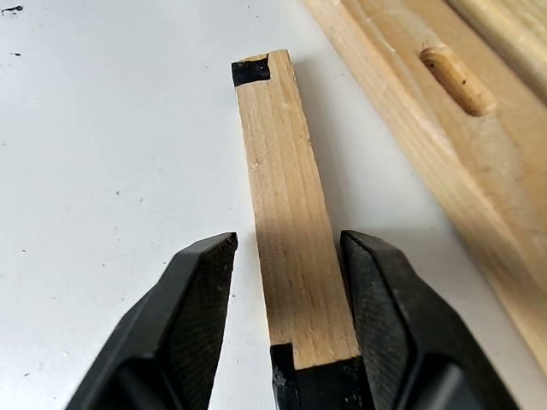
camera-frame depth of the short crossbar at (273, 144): 109 millimeters
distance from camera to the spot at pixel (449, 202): 97 millimeters
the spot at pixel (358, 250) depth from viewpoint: 81 millimeters
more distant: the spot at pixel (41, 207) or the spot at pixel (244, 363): The spot at pixel (41, 207)
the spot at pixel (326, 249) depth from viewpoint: 92 millimeters
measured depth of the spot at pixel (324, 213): 100 millimeters
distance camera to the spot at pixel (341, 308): 84 millimeters
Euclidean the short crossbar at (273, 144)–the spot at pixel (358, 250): 57 millimeters
